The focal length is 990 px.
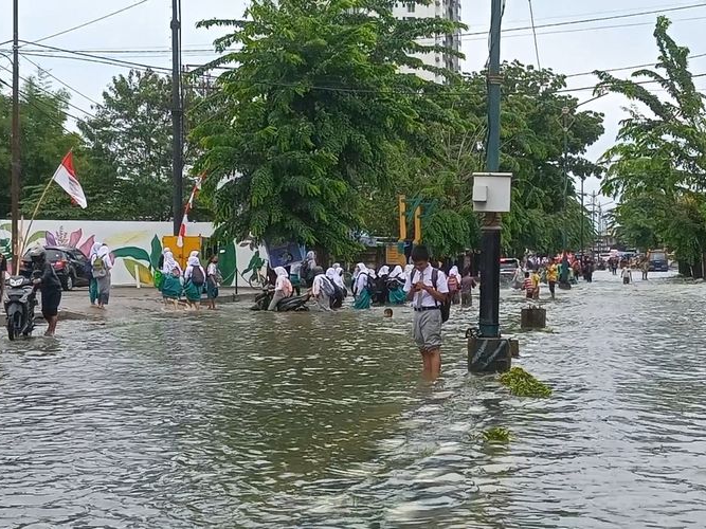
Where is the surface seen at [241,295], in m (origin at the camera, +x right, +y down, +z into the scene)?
(-4.02, 1.13, 36.03)

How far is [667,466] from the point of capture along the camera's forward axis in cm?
827

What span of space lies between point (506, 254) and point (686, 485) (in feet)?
187

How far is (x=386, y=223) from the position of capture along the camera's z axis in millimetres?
50138

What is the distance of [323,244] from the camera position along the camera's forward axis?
32516 millimetres

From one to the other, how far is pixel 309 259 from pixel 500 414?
74.1 ft

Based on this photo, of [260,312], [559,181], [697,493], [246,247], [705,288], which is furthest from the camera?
[559,181]

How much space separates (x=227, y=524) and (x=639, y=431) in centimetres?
483

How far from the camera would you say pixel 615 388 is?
12621mm

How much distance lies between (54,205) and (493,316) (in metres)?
46.2

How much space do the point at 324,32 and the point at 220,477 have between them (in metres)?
25.8

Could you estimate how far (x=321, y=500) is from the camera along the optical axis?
23.9ft

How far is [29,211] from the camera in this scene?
176 feet

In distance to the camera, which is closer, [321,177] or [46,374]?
[46,374]

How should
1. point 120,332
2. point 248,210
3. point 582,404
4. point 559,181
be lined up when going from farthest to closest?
point 559,181, point 248,210, point 120,332, point 582,404

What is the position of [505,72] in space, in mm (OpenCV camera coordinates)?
(10656, -13431, 69302)

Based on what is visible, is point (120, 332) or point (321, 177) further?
point (321, 177)

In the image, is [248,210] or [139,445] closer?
[139,445]

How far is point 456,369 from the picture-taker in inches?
571

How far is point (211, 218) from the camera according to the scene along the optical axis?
53.0 metres

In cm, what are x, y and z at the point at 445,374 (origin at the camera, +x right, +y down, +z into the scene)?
(130, 155, 1403)

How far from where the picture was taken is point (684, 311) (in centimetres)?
2878

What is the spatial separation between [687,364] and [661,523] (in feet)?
30.5
